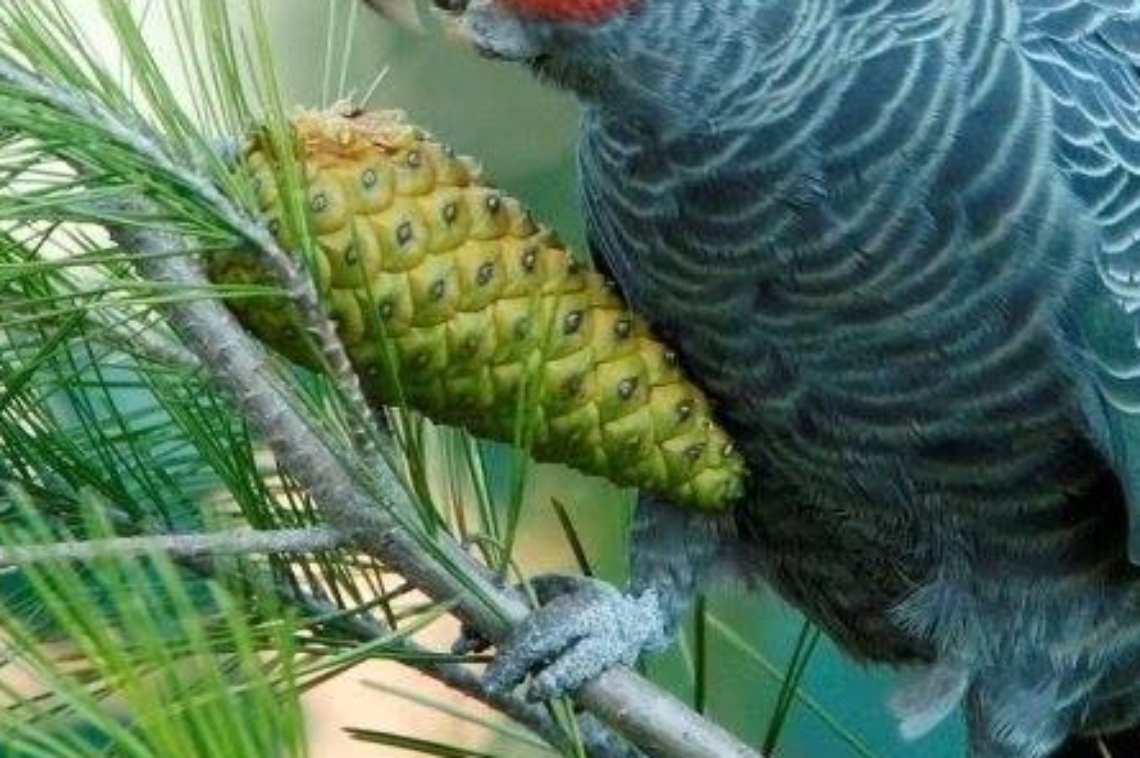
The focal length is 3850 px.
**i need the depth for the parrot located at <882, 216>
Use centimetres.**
Depth: 69.6 centimeters.

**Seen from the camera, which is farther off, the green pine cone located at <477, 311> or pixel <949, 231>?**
I think pixel <949, 231>.

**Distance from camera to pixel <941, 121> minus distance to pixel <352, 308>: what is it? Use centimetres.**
12.7 centimeters more distance.

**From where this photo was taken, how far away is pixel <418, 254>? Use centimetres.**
Estimated at 57.6 centimeters.

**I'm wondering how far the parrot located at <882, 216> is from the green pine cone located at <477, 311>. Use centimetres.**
It comes to 13.2 centimeters.

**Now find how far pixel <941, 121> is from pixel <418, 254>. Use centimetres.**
Roughly 15.5 centimeters.

